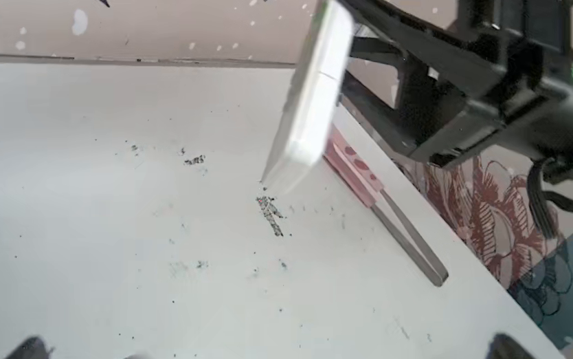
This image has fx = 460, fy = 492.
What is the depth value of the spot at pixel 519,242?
68.1 cm

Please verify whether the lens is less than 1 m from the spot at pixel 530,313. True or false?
true

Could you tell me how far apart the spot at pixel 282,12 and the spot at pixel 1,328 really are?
52.7 cm

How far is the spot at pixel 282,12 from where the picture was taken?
67.5 cm

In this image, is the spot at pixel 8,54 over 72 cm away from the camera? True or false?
false

